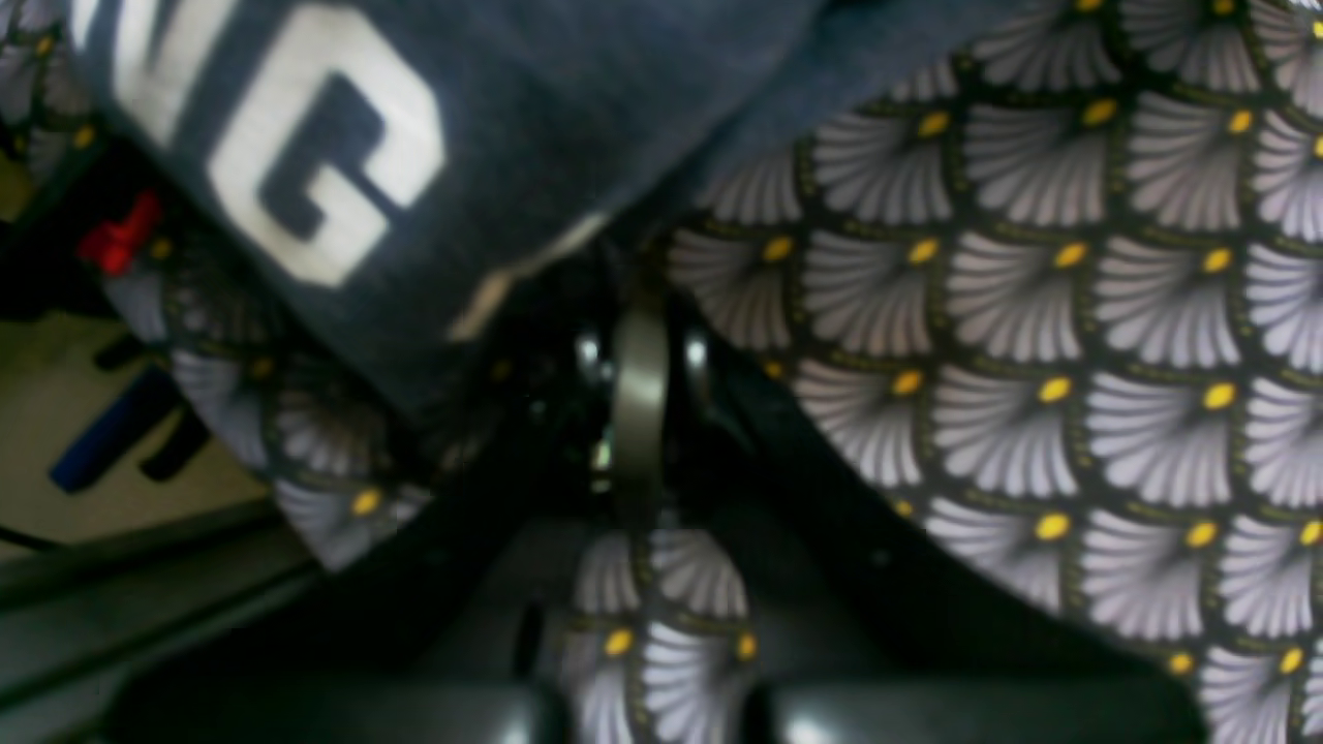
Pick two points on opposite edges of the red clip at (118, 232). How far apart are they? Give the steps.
Real size ≈ 2.0 cm
Endpoints: (97, 266), (147, 189)
Apparent size = √((147 − 97)² + (266 − 189)²) = 92 px
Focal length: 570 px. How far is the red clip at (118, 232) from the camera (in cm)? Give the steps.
Depth = focal length × real size ÷ apparent size = 570 × 2.0 ÷ 92 = 12.4 cm
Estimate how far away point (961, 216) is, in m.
0.112
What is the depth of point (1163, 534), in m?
0.109
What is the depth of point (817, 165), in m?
0.115
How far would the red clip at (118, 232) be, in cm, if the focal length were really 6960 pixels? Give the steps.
Depth = focal length × real size ÷ apparent size = 6960 × 2.0 ÷ 92 = 151.3 cm
